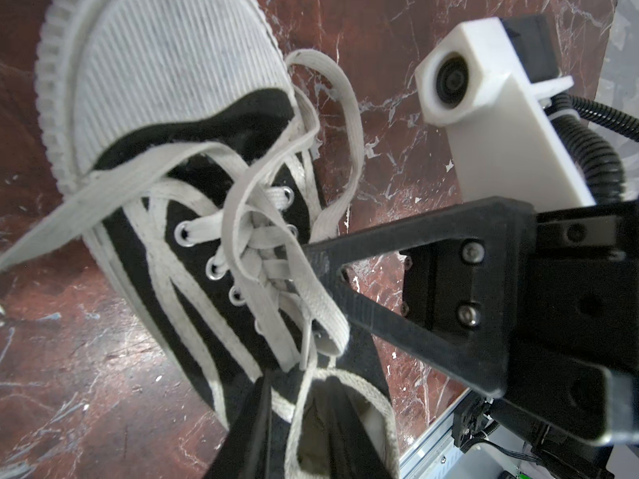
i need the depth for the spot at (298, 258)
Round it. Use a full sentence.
Measured from the camera, the spot at (298, 258) is 10 cm away.
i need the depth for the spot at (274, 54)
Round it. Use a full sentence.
Measured from the camera, the spot at (274, 54) is 10 cm away.
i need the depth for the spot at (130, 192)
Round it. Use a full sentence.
Measured from the camera, the spot at (130, 192) is 8 cm away.
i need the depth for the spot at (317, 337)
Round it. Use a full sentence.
Measured from the camera, the spot at (317, 337) is 11 cm away.
